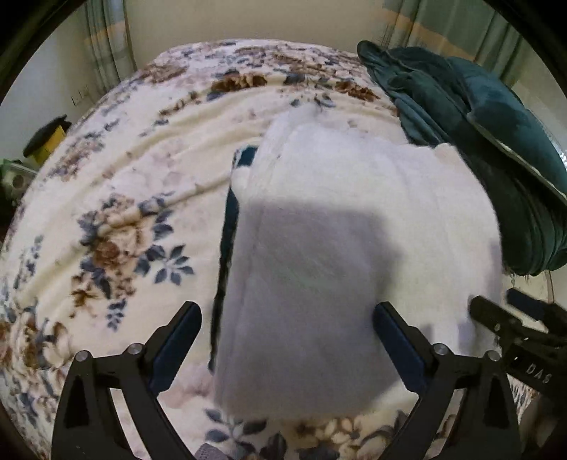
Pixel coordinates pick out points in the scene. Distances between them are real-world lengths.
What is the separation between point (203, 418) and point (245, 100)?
1.965 feet

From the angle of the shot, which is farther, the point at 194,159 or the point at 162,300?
the point at 194,159

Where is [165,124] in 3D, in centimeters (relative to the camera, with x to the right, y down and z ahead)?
(-26.3, -25.5, 38.0)

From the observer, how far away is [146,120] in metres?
0.391

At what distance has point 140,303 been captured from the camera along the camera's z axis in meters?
0.233

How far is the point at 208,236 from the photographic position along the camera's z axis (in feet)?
0.933

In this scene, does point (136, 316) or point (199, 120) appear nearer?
point (136, 316)

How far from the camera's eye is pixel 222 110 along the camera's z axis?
40.8cm

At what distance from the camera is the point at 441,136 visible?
33.7cm

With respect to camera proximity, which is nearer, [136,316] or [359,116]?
[136,316]

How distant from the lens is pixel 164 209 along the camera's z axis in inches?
11.61

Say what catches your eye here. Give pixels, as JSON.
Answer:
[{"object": "flowered blanket", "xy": [117, 198]}, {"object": "white knitted garment", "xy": [319, 230]}, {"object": "dark teal strip", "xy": [227, 234]}]

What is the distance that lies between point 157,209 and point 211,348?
219 mm

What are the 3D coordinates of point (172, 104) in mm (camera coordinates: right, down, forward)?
(-282, -340, 418)

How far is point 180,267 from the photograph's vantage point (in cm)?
26.1

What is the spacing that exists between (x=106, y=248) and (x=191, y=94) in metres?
0.440

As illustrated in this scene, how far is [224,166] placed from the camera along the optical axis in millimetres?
340

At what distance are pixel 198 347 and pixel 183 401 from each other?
0.267 feet
